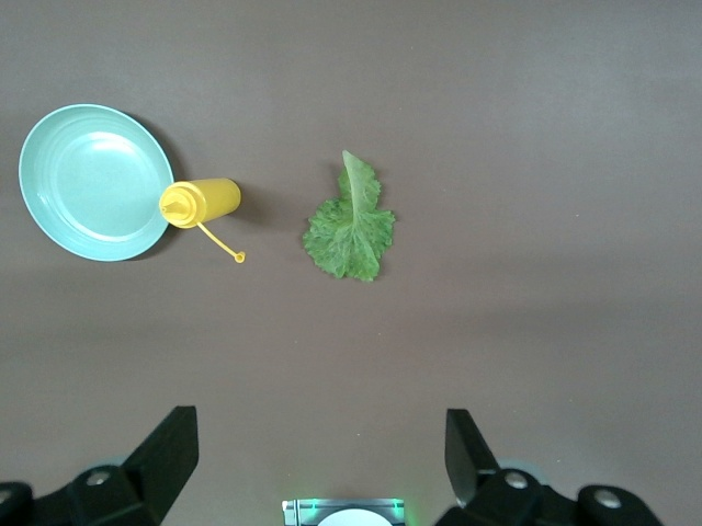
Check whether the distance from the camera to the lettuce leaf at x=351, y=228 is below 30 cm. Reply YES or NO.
NO
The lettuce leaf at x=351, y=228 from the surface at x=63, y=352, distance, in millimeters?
469 mm
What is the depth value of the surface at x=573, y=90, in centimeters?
53.0 cm
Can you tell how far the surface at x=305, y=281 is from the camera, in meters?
0.594 m
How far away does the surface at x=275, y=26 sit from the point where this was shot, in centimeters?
51.7 cm
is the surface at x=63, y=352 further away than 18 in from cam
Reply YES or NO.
YES
